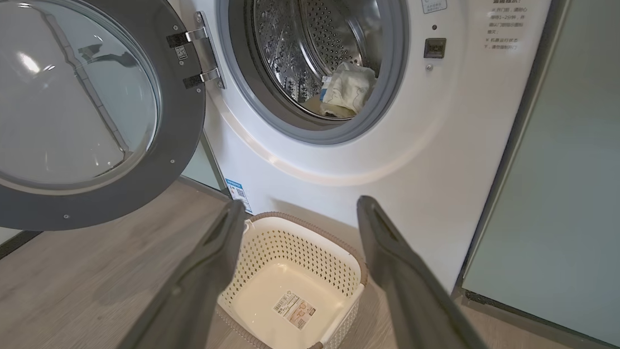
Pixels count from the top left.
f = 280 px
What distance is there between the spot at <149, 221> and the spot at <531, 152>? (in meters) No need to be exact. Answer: Roughly 1.01 meters.
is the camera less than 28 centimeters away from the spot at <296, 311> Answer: no
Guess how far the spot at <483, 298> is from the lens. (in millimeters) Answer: About 499 millimeters.
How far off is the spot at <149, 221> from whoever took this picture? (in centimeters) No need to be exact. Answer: Around 91 centimeters.
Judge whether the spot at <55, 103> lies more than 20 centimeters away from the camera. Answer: yes
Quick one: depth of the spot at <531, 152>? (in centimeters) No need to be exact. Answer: Somewhere near 31 centimeters.
